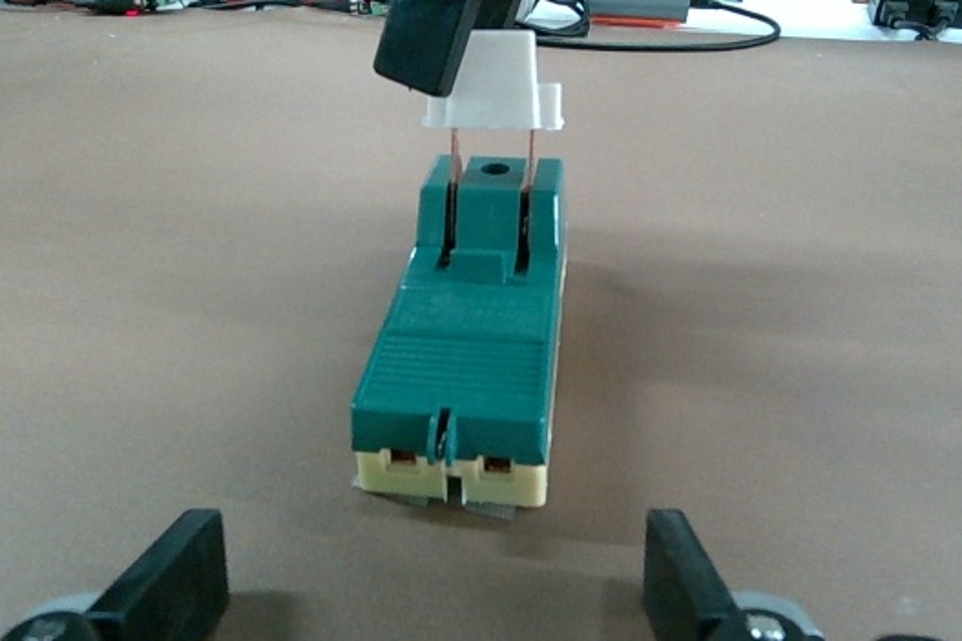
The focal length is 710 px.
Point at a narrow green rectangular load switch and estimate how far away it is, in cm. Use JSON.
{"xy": [455, 395], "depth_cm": 15.8}
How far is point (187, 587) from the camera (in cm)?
13.3
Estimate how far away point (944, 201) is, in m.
0.314
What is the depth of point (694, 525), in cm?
16.2
